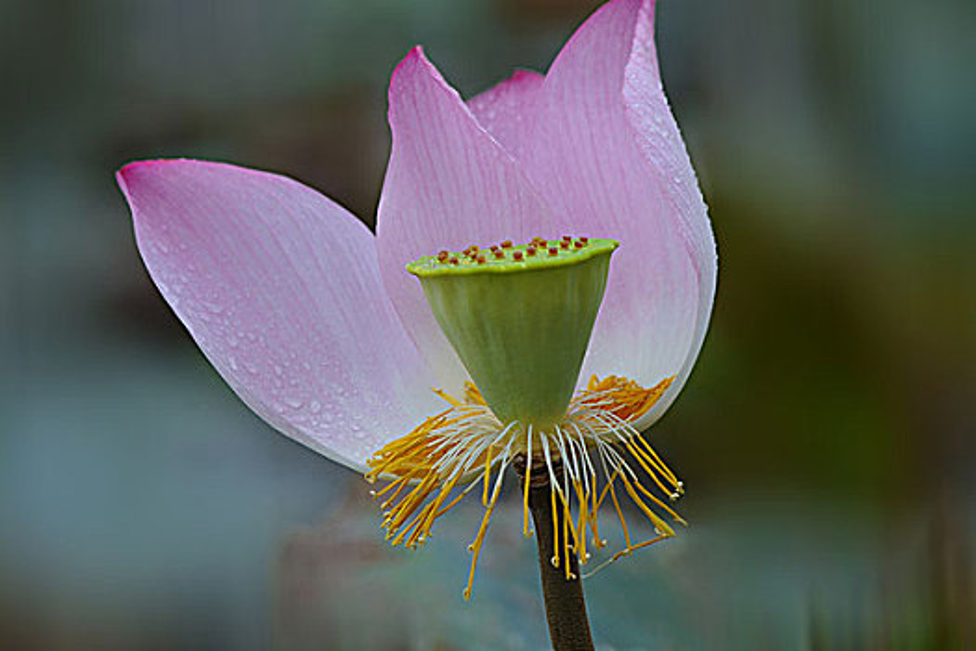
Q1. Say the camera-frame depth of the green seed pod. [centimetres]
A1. roughly 31.9 centimeters

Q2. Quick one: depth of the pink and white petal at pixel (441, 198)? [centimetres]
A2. roughly 35.6 centimeters

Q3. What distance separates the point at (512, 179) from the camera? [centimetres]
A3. roughly 35.1 centimeters

